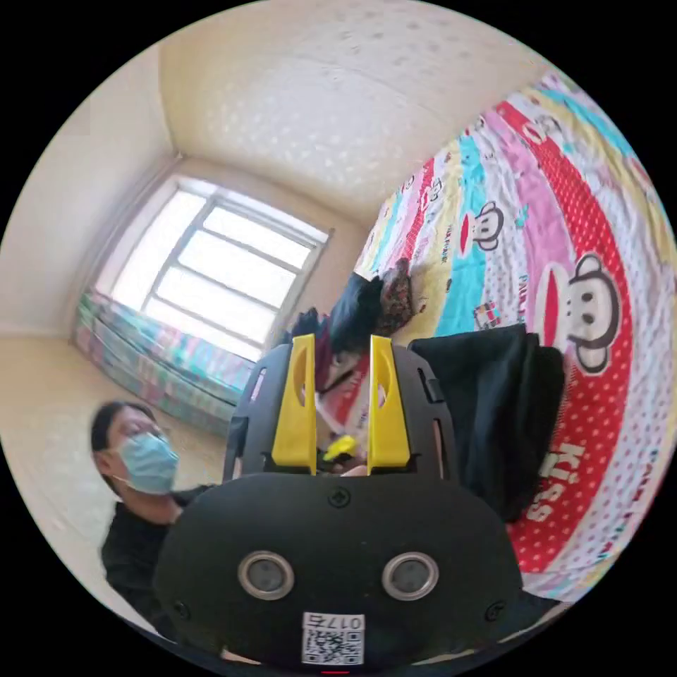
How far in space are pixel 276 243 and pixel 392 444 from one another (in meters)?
2.105

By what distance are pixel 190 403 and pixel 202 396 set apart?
119 millimetres

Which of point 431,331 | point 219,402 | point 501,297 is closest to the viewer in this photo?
point 501,297

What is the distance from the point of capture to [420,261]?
59.6 centimetres

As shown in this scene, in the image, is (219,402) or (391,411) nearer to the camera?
(391,411)

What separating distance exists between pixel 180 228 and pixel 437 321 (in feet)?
7.696

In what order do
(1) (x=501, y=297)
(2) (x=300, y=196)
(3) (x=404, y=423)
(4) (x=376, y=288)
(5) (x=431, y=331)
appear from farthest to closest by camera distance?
(2) (x=300, y=196) > (4) (x=376, y=288) > (5) (x=431, y=331) > (1) (x=501, y=297) > (3) (x=404, y=423)

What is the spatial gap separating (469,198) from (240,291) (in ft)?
5.765

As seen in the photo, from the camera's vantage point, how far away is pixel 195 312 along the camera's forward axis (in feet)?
4.914

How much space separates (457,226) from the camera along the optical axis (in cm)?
48.1

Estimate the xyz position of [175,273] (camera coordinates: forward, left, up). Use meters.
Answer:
(1.416, 1.540, 0.685)

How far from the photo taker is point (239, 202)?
5.049ft

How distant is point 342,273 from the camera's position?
68.01 inches

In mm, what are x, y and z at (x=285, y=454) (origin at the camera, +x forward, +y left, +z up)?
(61, 18, -37)

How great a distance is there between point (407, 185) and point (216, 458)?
7.687 ft

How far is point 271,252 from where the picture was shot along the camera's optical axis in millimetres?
1752

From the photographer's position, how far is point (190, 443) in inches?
42.64

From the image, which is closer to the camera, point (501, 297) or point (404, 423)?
point (404, 423)

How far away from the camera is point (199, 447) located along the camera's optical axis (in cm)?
110.3

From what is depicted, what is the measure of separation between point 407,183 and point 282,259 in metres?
1.294

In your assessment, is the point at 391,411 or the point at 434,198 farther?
the point at 434,198

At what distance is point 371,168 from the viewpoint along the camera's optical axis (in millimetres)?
1109

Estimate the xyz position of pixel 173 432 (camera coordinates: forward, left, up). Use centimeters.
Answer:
(105.4, 120.1, -62.6)
